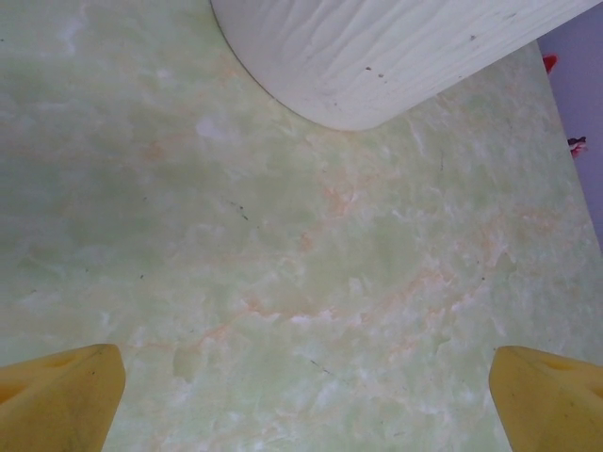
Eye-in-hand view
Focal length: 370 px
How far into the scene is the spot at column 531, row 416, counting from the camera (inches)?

3.1 in

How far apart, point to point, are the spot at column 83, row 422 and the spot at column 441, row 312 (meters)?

0.320 m

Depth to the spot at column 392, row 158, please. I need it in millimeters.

360 mm

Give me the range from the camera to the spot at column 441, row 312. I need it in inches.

13.5 in

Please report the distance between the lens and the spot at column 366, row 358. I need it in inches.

11.2 in

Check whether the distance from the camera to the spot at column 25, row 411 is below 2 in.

No

